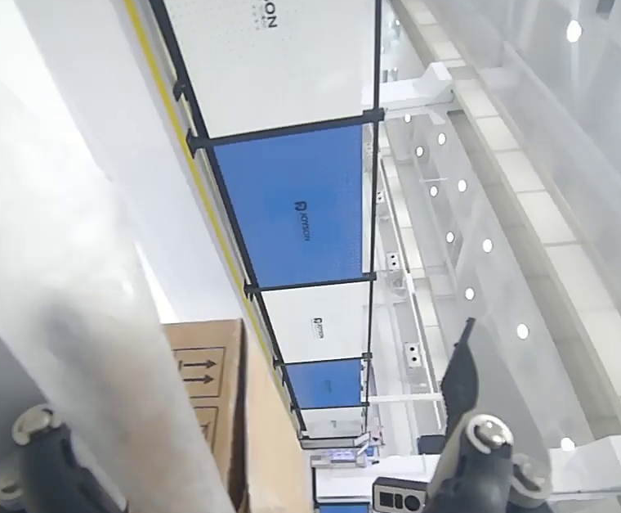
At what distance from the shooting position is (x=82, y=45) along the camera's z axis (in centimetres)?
138.8

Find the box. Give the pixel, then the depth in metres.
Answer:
[208,380], 0.229 metres

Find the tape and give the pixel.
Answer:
(67, 262)

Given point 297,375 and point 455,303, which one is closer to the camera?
point 297,375

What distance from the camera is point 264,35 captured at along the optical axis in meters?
2.034

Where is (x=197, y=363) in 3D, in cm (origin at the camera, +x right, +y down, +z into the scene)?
(-7.2, 6.8, 23.8)

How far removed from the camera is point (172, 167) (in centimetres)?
209.9

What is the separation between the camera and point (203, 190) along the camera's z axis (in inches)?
101.02

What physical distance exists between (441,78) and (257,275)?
7548mm

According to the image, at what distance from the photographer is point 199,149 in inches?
99.05

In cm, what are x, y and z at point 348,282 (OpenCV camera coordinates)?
(33.0, 23.3, 344.1)

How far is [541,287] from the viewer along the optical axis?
24.645 feet

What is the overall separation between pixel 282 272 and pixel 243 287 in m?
0.378

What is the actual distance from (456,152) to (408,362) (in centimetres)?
489.6

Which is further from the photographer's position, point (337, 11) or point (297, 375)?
point (297, 375)

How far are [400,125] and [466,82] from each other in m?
1.612

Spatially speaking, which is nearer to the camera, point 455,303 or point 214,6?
point 214,6

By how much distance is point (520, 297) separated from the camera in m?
7.991

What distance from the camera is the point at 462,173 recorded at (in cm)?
901.1
